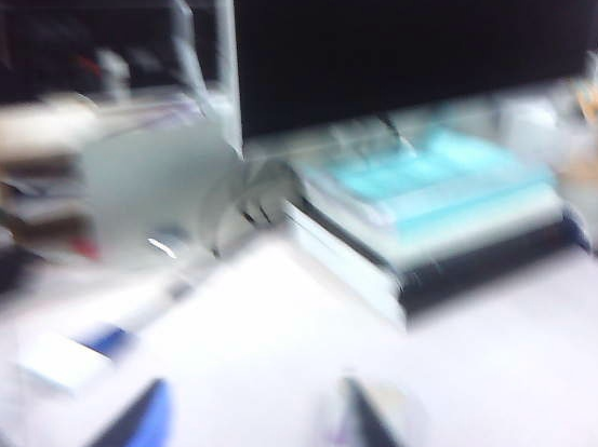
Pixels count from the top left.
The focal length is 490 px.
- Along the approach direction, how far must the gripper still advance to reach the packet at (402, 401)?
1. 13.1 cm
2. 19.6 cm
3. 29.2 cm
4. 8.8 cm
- 2
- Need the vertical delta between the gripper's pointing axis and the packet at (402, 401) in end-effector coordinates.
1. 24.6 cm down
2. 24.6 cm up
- 1
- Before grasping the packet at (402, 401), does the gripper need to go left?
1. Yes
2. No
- 2
